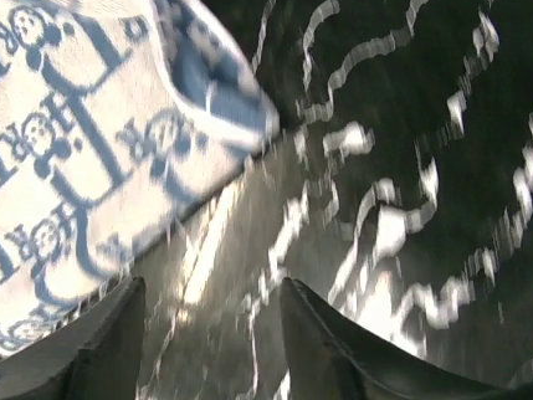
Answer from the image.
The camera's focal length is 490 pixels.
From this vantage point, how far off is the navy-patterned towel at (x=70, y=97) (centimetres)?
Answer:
About 29.7 cm.
